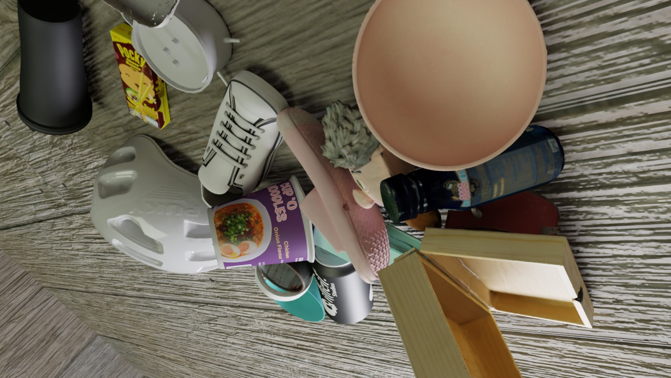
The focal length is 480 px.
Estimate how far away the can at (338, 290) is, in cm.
71.8
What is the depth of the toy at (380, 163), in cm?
49.7
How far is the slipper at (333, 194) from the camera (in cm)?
54.3
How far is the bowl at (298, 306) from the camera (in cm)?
85.2
